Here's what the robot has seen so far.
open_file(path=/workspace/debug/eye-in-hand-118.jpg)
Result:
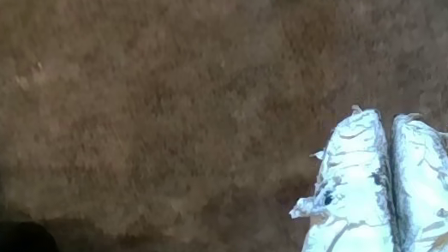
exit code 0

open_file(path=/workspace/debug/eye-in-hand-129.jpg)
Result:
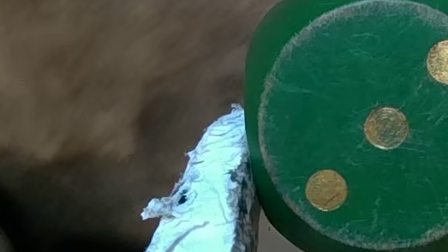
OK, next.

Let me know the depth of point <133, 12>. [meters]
Point <133, 12> sits about 0.471 metres away.
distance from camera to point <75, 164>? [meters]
Roughly 0.561 metres from the viewpoint.
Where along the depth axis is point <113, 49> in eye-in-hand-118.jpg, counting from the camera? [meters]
0.627 metres, roughly.
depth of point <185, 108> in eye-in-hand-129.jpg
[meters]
Approximately 0.511 metres.
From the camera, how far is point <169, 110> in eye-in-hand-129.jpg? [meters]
Looks like 0.514 metres.
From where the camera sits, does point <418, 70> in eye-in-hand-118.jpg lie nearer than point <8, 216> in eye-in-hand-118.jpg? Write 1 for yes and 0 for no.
1
